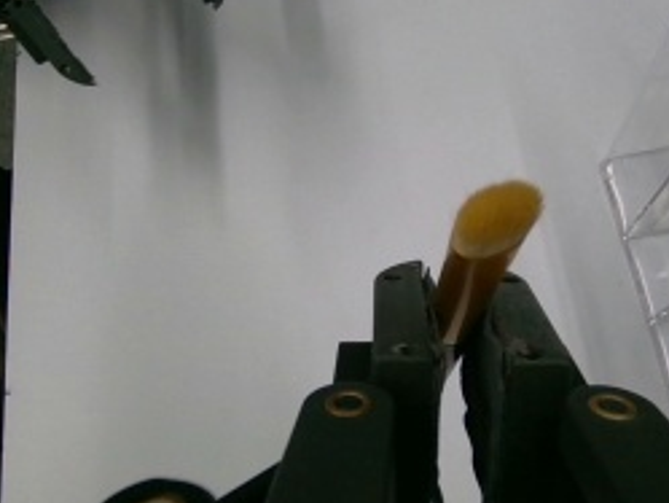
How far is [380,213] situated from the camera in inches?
11.44

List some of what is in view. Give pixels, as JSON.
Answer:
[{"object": "makeup brush", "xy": [484, 251]}]

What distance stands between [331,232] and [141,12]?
0.19 m

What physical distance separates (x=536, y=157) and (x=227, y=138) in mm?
163

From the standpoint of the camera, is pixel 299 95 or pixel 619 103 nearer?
pixel 619 103

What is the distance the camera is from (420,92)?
311 mm

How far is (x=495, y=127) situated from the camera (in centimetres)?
29.6

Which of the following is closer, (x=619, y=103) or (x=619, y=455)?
(x=619, y=455)

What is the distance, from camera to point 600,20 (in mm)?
308

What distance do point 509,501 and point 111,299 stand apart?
262mm

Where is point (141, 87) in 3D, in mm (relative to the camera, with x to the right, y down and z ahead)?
(-109, -93, 344)

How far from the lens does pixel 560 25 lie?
31.2 centimetres

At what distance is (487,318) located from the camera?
86mm

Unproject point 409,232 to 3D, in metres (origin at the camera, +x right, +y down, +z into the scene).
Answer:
(0.037, -0.009, 0.284)

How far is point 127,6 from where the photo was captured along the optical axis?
36.7 cm

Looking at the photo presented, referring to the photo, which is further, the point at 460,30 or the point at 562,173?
the point at 460,30

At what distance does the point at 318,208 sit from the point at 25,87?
0.20m

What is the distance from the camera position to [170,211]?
31.2 centimetres
